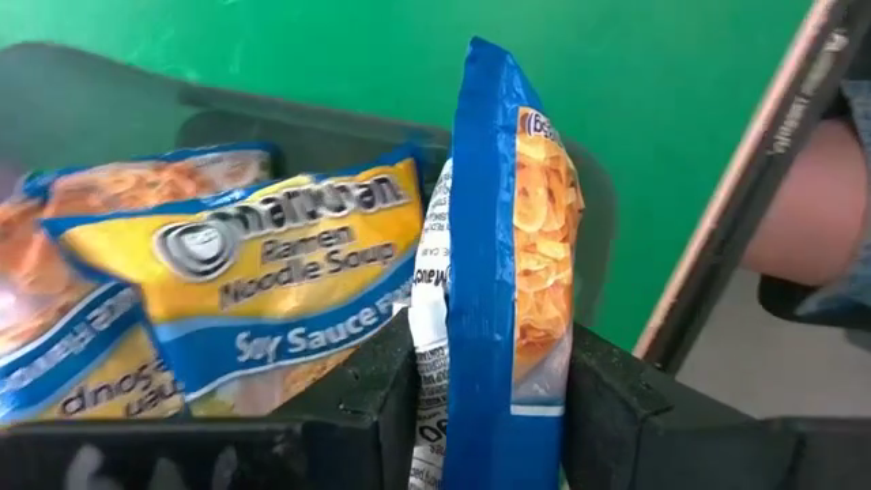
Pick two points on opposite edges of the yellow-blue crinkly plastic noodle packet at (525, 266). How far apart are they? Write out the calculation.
True size ≈ 2.2 cm
Opposite edges: (451, 263), (572, 268)
Size in pixels = √((572 - 451)² + (268 - 263)²) = 121 px
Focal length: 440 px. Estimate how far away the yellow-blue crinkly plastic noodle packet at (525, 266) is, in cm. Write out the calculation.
Distance from the camera = focal length × true size / size in pixels = 440 × 2.2 / 121 = 8.0 cm
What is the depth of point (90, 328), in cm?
12.3
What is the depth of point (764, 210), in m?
0.211
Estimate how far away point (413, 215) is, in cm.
17.4
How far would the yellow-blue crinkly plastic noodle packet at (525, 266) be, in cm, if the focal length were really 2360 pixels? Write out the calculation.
Distance from the camera = focal length × true size / size in pixels = 2360 × 2.2 / 121 = 42.9 cm
